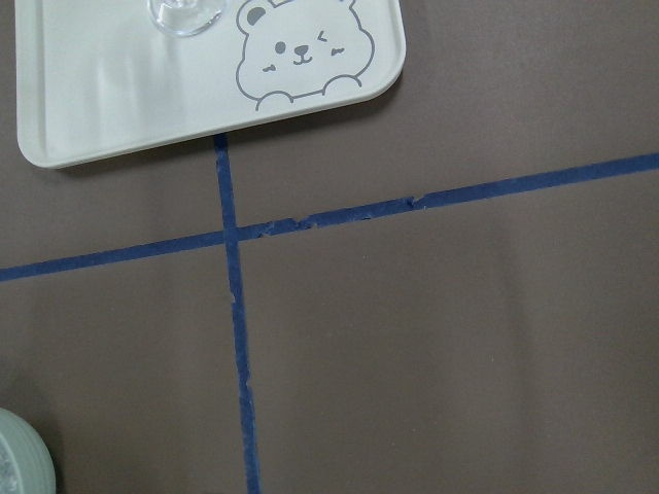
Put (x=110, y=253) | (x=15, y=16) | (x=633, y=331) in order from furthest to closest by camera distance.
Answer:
(x=15, y=16) > (x=110, y=253) > (x=633, y=331)

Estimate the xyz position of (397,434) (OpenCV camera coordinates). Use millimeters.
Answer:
(43, 121, 303)

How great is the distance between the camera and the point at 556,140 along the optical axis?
304 mm

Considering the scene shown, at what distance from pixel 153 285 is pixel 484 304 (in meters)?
0.234

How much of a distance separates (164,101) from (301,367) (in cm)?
22.6

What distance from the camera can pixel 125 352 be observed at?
350 mm

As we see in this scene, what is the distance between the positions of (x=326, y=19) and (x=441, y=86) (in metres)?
0.099

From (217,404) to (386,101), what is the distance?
24.1cm

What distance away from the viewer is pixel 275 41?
1.157 feet

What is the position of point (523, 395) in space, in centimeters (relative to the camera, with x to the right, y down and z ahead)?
(11.8, 9.2, 29.0)

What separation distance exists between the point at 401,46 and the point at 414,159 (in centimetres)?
7.7

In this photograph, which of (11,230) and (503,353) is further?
(11,230)

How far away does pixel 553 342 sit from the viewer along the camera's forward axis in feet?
0.953

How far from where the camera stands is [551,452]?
0.283 m

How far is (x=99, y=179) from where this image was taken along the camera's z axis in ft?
1.225

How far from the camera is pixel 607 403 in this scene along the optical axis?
28.0cm

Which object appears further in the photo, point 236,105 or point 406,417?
point 236,105

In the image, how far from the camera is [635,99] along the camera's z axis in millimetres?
296

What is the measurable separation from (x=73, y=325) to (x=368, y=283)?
22.8 centimetres

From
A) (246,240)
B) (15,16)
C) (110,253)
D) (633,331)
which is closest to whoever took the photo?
(633,331)

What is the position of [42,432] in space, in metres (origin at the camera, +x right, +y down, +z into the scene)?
(-0.217, 0.141, 0.357)

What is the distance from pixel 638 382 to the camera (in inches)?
10.94
